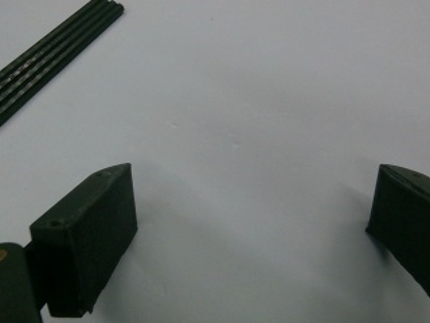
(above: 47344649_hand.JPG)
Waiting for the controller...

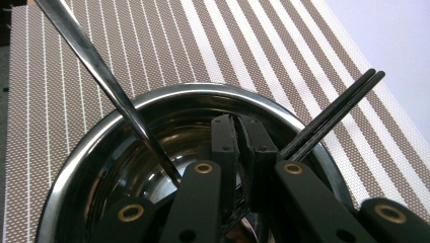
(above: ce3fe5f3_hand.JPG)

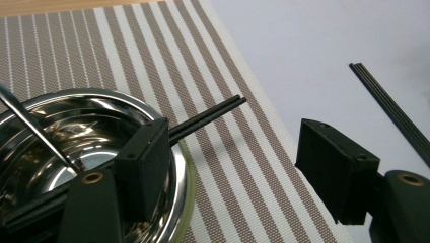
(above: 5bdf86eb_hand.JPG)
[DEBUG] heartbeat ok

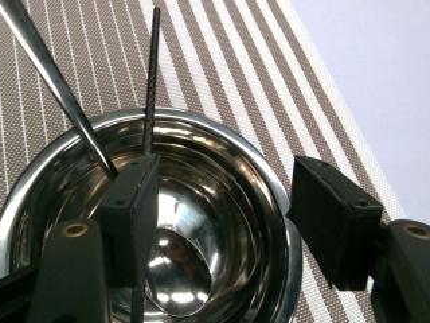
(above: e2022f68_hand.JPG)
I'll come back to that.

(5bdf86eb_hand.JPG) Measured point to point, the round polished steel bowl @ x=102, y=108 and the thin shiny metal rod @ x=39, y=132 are 4.2 centimetres apart.
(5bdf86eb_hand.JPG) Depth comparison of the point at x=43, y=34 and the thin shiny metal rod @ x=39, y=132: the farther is the point at x=43, y=34.
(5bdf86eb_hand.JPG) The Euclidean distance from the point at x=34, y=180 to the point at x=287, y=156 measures 21.5 centimetres.
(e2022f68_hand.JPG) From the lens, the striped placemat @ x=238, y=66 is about 24.9 centimetres away.
